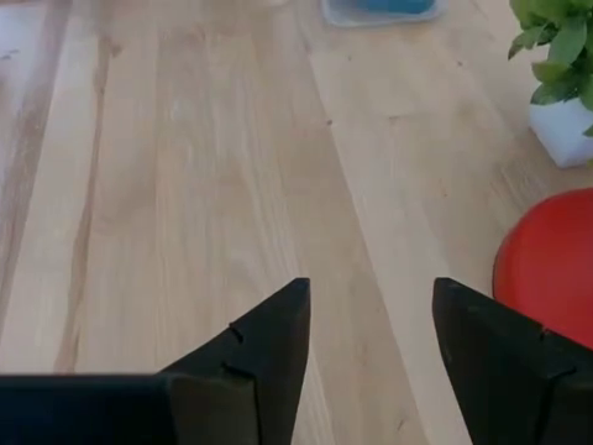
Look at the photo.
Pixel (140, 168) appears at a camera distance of 32 centimetres.
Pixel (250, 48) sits 39 centimetres from the camera.
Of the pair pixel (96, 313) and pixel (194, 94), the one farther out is pixel (194, 94).
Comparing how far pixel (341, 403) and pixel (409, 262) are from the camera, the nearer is pixel (341, 403).
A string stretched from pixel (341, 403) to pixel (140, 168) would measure 23 centimetres.
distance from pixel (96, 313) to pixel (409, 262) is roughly 20 centimetres
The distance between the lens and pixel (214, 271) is 27 centimetres.
